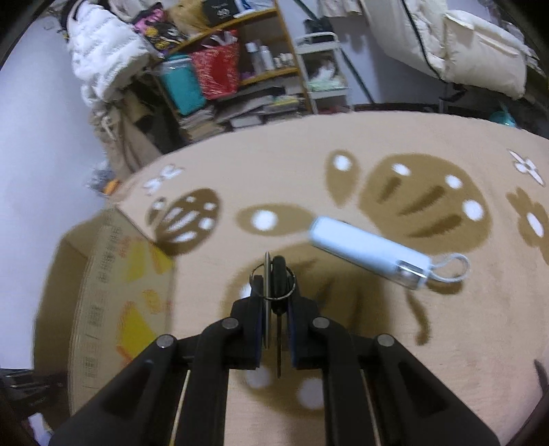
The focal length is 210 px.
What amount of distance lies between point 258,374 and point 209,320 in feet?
0.228

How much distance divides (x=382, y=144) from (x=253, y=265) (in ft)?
0.797

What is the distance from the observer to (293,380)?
0.134 m

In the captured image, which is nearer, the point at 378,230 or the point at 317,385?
the point at 317,385

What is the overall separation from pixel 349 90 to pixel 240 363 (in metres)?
1.030

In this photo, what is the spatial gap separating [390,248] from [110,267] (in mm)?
230

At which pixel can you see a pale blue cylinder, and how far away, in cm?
(371, 252), 15.5 cm

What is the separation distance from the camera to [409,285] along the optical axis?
14.4 cm

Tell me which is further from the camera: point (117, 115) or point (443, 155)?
point (117, 115)

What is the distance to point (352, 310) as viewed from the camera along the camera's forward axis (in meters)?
0.154

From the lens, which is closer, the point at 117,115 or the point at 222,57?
the point at 222,57

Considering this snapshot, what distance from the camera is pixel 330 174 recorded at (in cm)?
24.8

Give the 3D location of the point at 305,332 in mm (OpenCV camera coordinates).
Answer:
(13, 41, 76)

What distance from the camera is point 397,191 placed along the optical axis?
0.204 m

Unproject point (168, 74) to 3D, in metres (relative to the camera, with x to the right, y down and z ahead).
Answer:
(-0.481, -0.706, 0.696)

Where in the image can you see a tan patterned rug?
[452, 343]

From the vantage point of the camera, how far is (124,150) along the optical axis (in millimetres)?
892

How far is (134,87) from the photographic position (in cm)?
77.7

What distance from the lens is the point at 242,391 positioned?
5.37 inches
